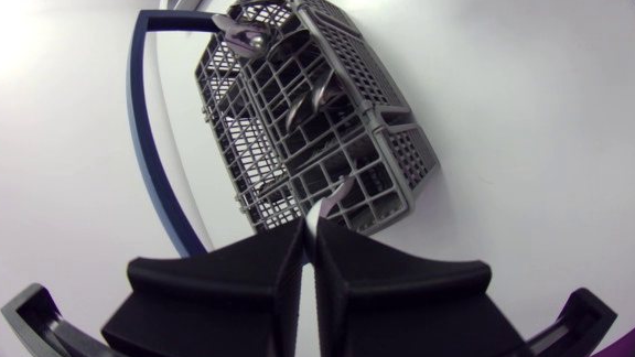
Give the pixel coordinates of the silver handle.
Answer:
(322, 205)

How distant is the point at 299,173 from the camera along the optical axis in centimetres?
17.2

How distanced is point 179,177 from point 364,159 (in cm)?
56.6

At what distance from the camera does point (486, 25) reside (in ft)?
0.52

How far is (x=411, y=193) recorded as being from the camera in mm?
133

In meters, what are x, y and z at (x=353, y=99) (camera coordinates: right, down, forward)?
(0.021, -0.045, 0.137)

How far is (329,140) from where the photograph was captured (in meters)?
0.16

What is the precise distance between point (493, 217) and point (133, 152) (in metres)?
0.70

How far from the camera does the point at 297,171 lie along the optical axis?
0.572ft

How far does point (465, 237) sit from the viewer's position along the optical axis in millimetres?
221

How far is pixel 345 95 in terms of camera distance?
0.459 feet

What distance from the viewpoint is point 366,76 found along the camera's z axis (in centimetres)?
17.4

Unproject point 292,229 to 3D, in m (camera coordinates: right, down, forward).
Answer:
(-0.009, 0.019, 0.091)

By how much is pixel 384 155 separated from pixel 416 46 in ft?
0.50

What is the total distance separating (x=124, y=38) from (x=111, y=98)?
27.2cm

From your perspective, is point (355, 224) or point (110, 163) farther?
point (110, 163)

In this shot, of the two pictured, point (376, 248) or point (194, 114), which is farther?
point (194, 114)

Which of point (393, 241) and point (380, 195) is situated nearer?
point (380, 195)
